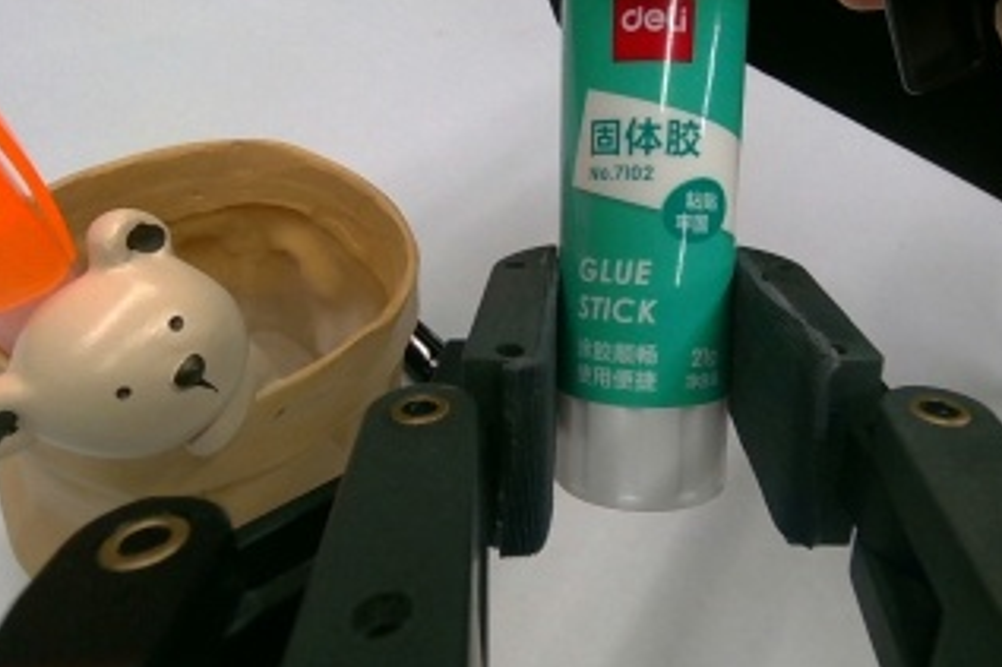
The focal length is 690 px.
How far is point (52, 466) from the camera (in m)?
0.107
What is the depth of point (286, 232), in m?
0.164
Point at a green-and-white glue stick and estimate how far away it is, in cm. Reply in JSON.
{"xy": [655, 20], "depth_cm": 7.8}
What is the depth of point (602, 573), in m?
0.190
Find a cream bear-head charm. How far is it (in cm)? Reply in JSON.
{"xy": [124, 384], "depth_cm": 8.6}
